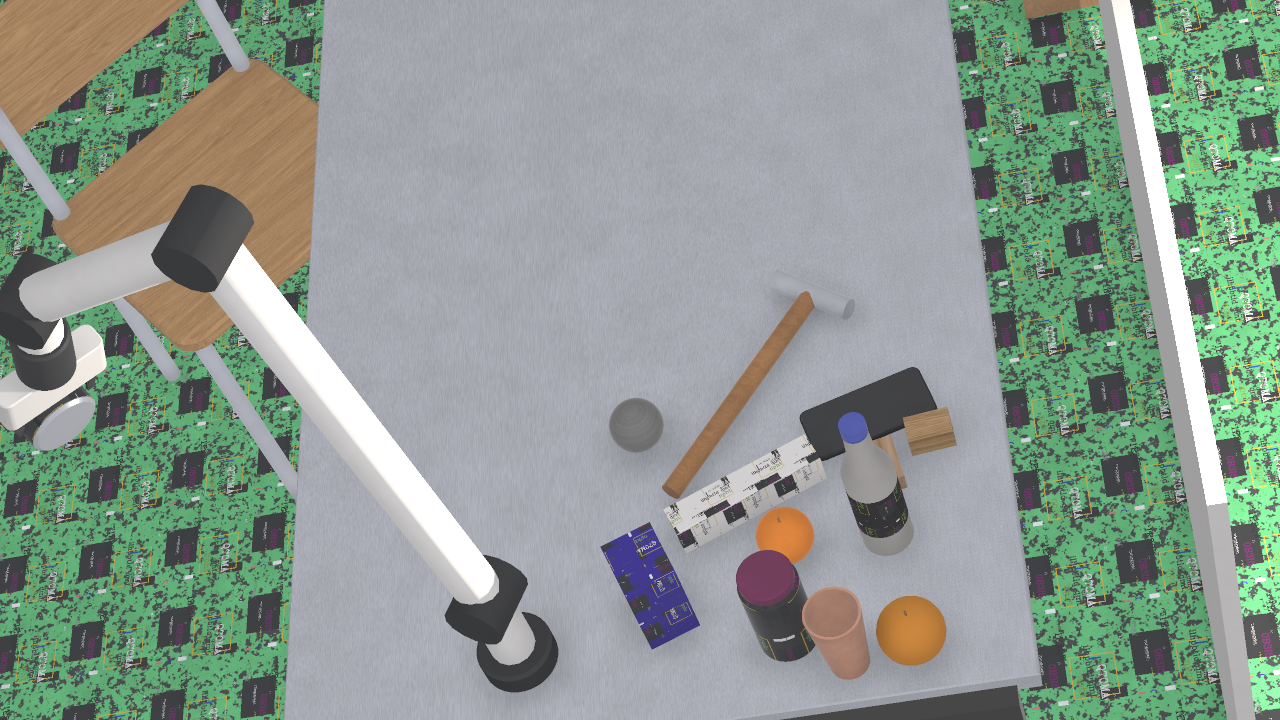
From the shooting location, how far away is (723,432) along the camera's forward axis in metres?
3.120

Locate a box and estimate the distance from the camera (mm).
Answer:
(650, 585), 2895 mm

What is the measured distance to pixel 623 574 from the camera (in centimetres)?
291.1

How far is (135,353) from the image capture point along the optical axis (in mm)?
4581

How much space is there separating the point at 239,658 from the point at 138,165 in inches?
31.78

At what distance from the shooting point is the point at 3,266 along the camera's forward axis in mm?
4784

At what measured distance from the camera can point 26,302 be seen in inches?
105.42

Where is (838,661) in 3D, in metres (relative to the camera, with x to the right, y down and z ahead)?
(0.218, 0.331, 2.860)

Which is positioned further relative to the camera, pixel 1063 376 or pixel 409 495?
pixel 1063 376

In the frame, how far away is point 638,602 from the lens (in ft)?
9.542

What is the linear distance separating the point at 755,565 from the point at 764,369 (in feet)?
1.214

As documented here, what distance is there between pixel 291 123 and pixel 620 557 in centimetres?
147.0

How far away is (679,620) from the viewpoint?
9.731 ft

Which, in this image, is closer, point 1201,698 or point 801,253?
point 801,253

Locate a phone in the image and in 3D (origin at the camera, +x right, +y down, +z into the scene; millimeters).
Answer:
(874, 405), at (279, 54, 3095)

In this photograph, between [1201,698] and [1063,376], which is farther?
[1063,376]

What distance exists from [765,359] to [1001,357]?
105.4cm

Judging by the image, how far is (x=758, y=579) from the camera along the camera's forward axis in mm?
2839

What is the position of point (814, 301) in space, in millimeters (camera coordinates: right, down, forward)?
(214, -72, 3191)
